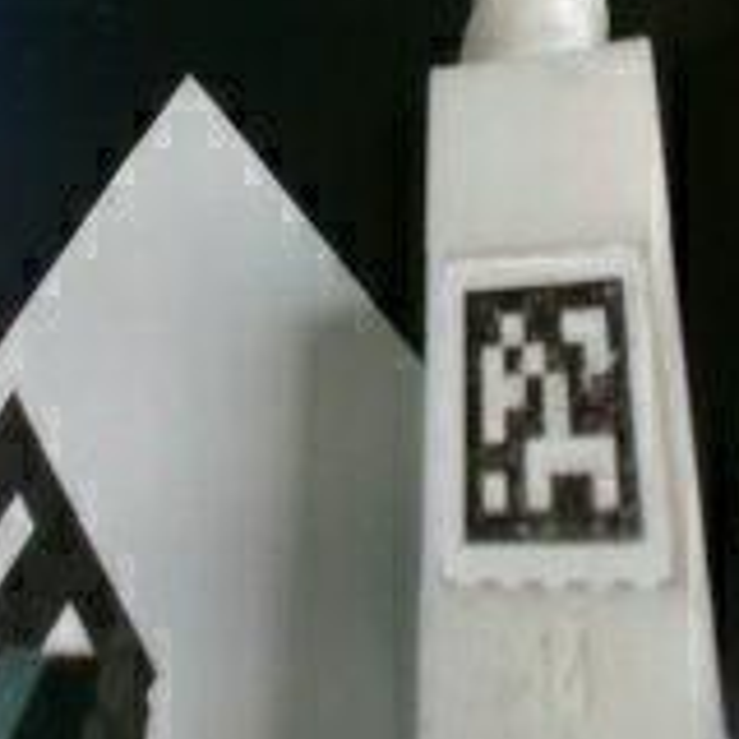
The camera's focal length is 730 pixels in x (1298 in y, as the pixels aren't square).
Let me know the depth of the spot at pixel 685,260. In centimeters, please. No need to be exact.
12 centimeters
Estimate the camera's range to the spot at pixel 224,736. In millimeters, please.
114 millimeters
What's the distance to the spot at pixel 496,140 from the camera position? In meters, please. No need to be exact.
0.10 meters
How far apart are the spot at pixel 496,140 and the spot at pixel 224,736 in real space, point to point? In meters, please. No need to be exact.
0.06 meters
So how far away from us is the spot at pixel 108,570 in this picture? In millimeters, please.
127 millimeters
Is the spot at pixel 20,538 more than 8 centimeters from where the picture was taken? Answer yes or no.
yes
